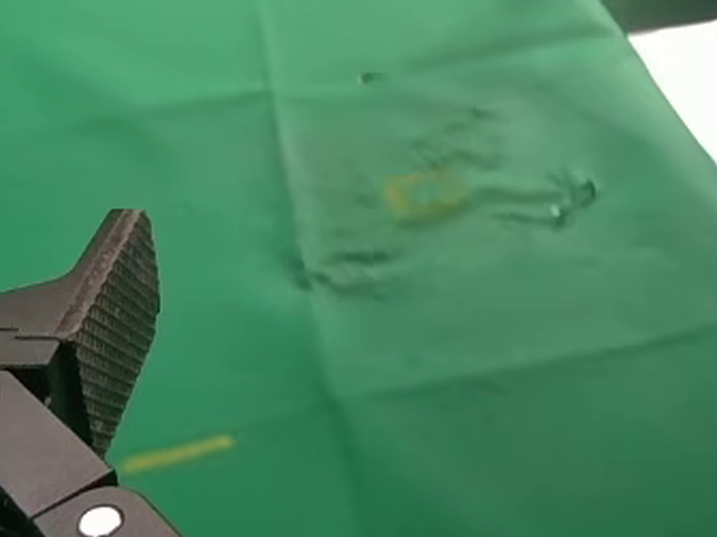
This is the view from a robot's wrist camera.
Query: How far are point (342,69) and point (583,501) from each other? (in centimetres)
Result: 35.5 centimetres
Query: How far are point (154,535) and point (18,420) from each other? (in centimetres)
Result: 2.5 centimetres
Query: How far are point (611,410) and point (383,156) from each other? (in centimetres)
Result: 21.9 centimetres
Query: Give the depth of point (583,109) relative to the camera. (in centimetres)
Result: 59.5 centimetres
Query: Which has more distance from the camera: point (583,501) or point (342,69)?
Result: point (342,69)
